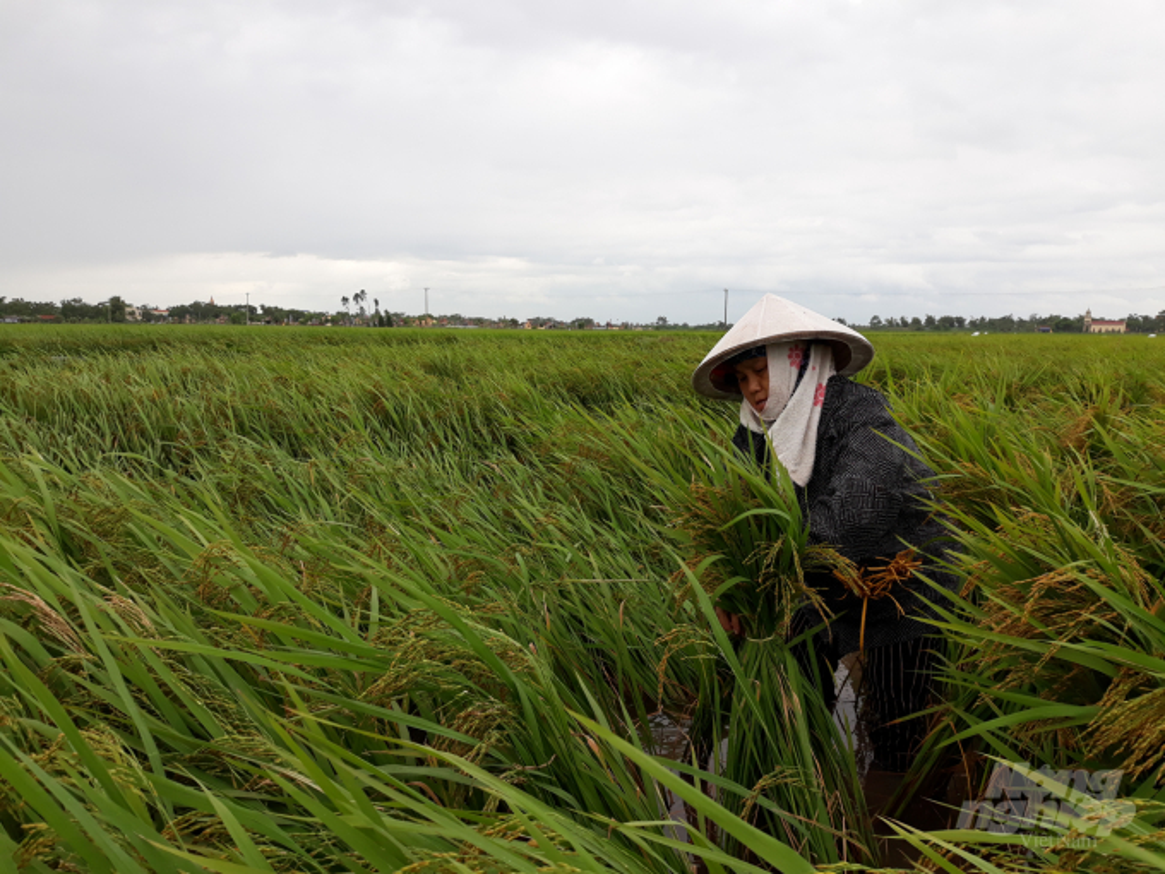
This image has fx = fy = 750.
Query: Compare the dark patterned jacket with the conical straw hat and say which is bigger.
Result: my pick is the dark patterned jacket
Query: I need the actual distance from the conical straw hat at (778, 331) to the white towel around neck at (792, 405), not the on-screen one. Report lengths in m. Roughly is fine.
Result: It's about 0.2 meters.
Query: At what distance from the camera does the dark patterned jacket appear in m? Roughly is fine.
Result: About 1.6 meters from the camera.
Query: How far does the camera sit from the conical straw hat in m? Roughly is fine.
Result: The conical straw hat sits about 1.8 meters away.
